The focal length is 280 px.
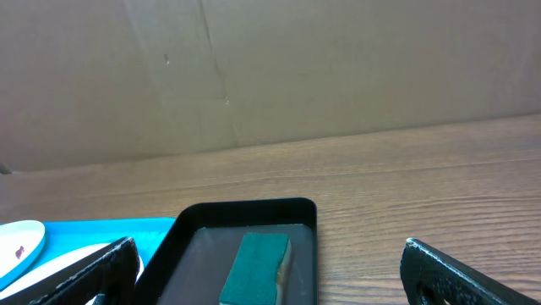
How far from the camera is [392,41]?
51.6 centimetres

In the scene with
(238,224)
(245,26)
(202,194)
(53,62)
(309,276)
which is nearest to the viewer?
(309,276)

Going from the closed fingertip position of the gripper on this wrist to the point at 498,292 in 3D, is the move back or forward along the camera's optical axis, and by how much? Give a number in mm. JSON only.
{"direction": "back", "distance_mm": 35}

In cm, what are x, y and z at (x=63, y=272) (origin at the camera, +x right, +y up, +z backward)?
(-5.0, -3.0, -6.7)

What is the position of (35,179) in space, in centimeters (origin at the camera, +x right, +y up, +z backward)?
(-60.1, -7.2, -70.3)

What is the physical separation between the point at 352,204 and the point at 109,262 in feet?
1.178

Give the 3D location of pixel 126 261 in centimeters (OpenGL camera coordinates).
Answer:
(-4.6, -3.5, -8.8)

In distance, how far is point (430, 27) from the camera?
1.633ft

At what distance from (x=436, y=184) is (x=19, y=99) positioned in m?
0.927

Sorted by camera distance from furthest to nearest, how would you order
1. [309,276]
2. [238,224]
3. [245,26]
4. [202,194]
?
[245,26], [202,194], [238,224], [309,276]

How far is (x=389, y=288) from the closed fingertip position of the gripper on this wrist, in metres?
0.234

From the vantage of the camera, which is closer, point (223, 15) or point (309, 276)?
point (309, 276)

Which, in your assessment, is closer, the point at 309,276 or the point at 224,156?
the point at 309,276

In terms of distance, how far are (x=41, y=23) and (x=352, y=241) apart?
0.736 metres

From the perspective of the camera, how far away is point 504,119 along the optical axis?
0.549 meters

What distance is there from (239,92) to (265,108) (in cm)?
6.5

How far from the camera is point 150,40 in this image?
565mm

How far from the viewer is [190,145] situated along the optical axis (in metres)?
0.673

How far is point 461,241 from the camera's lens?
303 millimetres

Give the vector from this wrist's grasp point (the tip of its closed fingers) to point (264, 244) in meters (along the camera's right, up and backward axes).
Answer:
(-0.004, -0.071, -0.219)

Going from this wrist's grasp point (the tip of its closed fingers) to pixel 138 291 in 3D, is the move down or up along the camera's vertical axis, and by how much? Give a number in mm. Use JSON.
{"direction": "down", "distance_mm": 109}

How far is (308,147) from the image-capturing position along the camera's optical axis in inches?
23.03

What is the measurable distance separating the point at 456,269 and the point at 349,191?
364mm

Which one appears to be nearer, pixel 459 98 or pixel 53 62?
pixel 459 98

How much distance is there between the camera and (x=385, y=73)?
54.4 cm

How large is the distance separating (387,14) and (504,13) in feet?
0.645

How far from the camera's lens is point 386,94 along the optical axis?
0.562 meters
